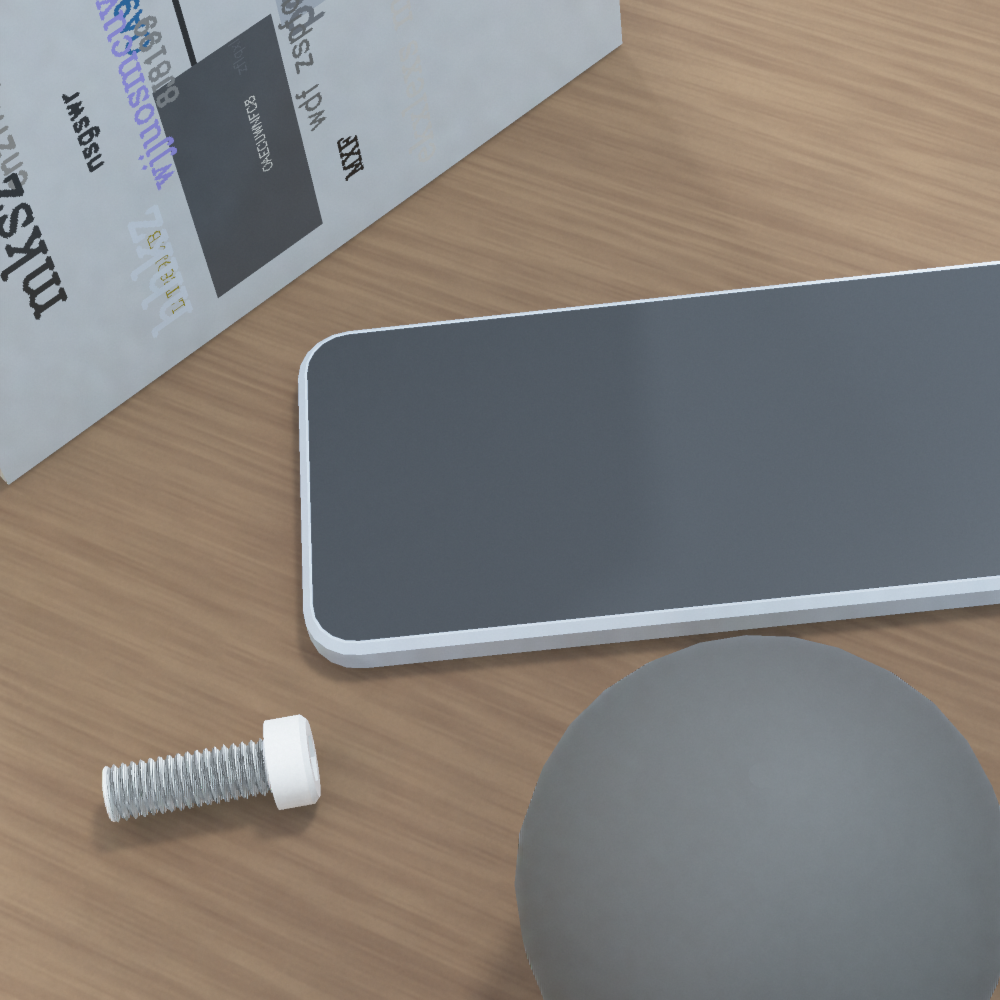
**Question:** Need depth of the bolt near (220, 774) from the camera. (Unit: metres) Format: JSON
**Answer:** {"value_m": 0.399}

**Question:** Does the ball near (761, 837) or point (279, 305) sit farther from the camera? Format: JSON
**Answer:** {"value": "point (279, 305)"}

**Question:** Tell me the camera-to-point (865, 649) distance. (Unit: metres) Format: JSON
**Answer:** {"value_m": 0.412}

